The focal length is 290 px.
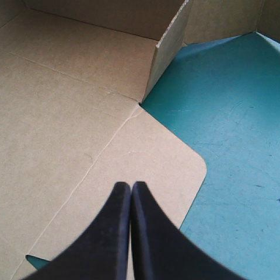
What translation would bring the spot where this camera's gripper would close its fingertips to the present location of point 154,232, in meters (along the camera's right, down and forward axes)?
(0.009, -0.001, -0.041)

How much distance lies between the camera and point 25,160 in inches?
11.81

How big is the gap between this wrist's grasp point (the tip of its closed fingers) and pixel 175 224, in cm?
13.8

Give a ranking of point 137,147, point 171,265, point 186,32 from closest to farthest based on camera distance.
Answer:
1. point 171,265
2. point 137,147
3. point 186,32

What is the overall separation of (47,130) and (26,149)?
0.102 feet

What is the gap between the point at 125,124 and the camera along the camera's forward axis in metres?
0.315

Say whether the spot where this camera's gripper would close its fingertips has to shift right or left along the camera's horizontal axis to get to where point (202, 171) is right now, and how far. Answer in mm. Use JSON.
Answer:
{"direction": "right", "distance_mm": 64}

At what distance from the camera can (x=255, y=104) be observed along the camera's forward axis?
1.038ft

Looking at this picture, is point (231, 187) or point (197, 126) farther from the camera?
point (197, 126)

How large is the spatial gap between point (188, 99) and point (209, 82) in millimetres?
36

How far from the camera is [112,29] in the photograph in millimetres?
407

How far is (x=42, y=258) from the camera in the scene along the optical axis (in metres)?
0.241

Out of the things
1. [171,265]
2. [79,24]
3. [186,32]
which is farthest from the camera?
[79,24]

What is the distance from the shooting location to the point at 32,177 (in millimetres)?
287

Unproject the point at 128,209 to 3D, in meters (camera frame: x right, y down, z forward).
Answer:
(-0.004, 0.023, 0.097)

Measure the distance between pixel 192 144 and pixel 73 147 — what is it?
124mm

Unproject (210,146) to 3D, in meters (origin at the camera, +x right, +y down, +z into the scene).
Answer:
(0.070, 0.006, 0.293)

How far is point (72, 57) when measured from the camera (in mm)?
382

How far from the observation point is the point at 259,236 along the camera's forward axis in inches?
9.56

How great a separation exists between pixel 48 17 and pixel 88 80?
16.4 centimetres

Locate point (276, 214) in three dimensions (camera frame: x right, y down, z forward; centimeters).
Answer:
(11.3, 6.2, 25.2)

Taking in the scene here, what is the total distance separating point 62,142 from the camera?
309 mm

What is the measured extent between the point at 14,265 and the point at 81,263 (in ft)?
0.695

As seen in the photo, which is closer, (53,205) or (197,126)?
(53,205)

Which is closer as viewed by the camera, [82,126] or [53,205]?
[53,205]

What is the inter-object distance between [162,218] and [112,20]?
0.357 meters

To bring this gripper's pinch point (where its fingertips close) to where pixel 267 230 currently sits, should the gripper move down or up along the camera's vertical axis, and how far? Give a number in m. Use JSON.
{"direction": "down", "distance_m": 0.047}
